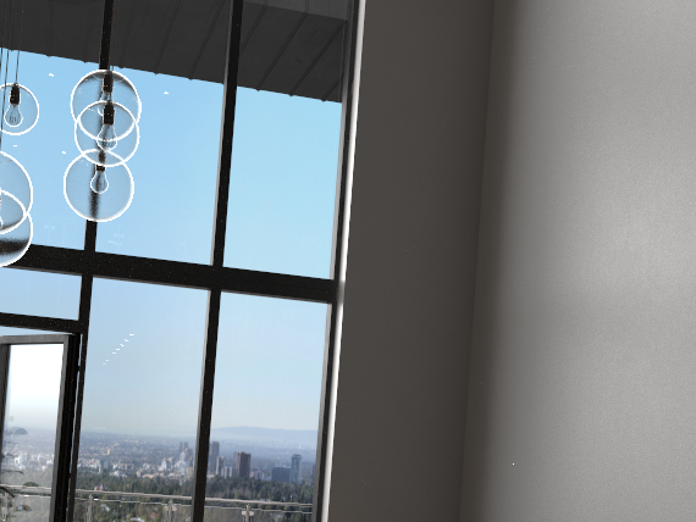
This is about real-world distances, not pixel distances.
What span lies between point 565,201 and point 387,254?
57.5 inches

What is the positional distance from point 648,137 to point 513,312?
5.45 ft

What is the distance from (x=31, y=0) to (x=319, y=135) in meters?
2.12

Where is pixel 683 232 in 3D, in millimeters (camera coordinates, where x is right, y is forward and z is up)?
(1608, 5262, 128)

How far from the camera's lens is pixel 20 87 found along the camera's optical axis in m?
3.67

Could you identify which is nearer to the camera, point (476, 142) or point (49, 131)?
point (49, 131)

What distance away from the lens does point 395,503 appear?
723cm

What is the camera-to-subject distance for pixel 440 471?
7.35 m

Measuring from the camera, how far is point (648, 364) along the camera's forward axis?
5360mm

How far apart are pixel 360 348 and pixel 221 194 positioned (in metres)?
1.41

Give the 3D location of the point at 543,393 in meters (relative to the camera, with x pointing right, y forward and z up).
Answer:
(1.17, 6.40, -0.79)

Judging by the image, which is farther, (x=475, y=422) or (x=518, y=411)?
(x=475, y=422)

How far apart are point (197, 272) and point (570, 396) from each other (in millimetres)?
2668

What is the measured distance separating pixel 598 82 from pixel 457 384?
2.30 m

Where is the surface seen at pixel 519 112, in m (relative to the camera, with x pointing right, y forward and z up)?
(1.13, 7.33, 0.96)

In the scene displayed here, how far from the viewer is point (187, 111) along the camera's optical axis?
7533mm

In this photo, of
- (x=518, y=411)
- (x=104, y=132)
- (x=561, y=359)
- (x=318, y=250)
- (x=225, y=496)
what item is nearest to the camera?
(x=104, y=132)

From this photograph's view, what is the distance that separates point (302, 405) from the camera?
24.4ft

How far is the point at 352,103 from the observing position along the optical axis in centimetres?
776

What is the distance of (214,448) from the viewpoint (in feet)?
23.6

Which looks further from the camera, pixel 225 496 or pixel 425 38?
pixel 425 38

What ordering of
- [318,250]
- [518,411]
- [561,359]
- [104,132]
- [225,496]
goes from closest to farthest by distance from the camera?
[104,132]
[561,359]
[518,411]
[225,496]
[318,250]

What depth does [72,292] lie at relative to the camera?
710 cm
